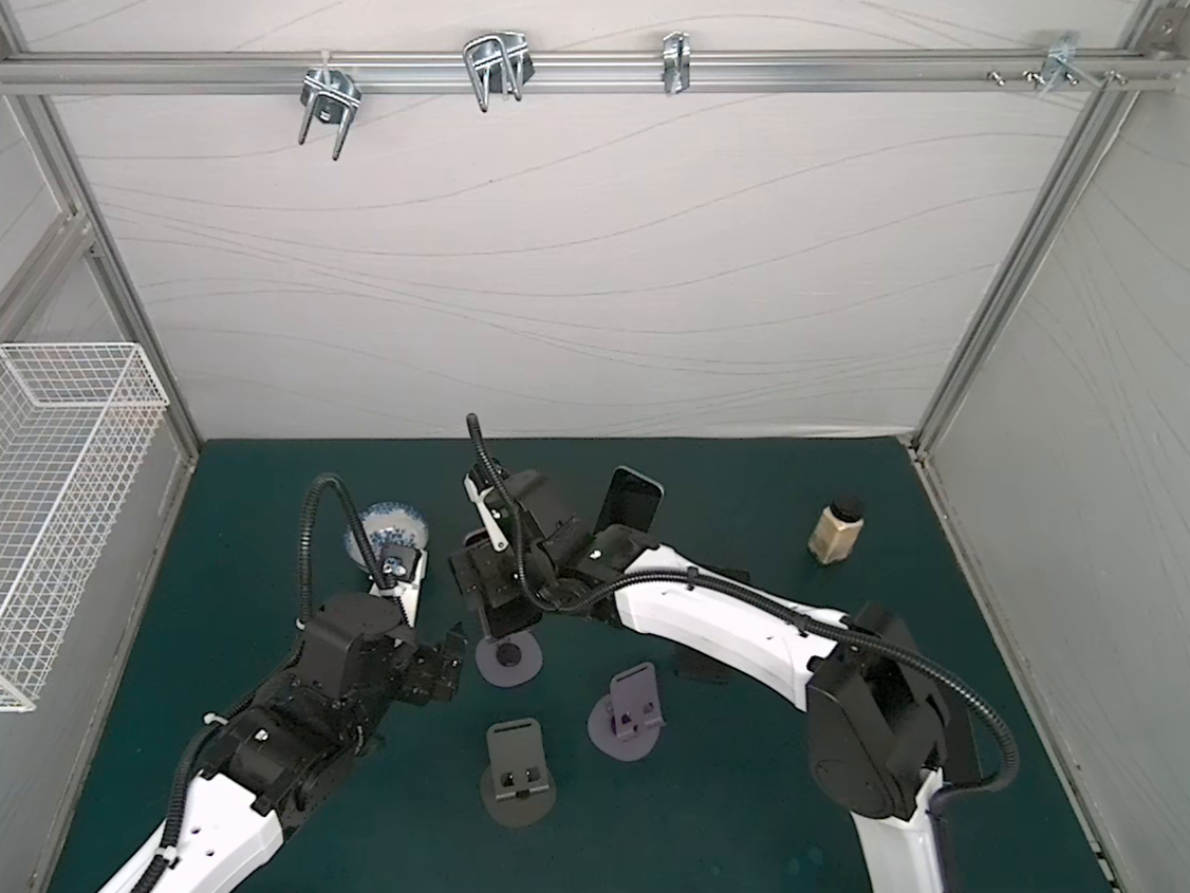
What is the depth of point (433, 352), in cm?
113.3
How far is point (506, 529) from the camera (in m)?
0.697
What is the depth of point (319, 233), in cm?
99.3
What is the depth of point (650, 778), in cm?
91.0
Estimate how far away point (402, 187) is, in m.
0.940
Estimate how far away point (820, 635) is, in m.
0.543
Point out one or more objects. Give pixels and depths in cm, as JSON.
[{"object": "aluminium overhead rail", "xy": [546, 70], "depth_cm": 80.2}, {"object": "metal hook ring", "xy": [674, 73], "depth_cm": 79.8}]
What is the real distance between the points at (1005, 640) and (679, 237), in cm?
70.9
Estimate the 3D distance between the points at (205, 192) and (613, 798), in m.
0.874
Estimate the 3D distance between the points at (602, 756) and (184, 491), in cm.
75.8
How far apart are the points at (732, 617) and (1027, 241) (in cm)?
76.3
